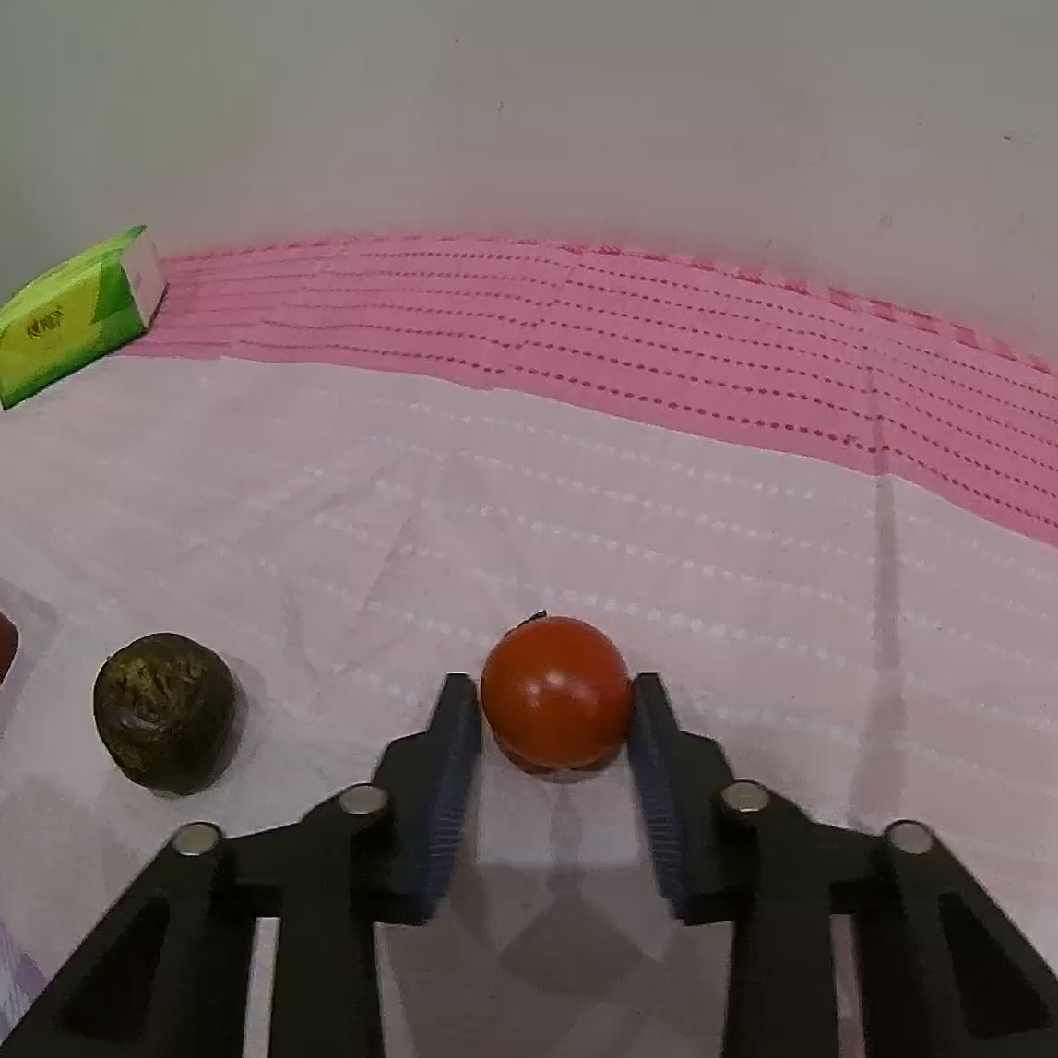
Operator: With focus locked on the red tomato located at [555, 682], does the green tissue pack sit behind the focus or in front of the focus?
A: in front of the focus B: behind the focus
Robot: B: behind the focus
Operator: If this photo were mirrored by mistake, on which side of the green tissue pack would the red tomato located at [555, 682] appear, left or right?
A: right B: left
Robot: B: left
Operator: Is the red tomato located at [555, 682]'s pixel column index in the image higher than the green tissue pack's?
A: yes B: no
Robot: A: yes
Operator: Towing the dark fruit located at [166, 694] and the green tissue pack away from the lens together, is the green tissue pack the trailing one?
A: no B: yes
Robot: A: no
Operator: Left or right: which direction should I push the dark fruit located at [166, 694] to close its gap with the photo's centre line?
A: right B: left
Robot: A: right
